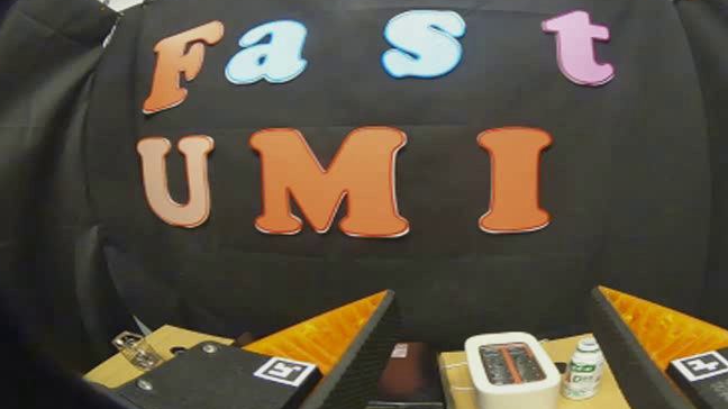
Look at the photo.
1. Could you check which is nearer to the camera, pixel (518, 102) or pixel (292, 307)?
Pixel (518, 102) is closer.
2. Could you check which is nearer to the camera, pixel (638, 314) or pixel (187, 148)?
Pixel (638, 314) is closer.
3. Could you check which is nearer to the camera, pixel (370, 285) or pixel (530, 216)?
Pixel (530, 216) is closer.
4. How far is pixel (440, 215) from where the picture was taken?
Roughly 69.8 cm from the viewpoint.
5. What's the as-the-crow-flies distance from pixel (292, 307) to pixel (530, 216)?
My estimate is 66.4 cm.
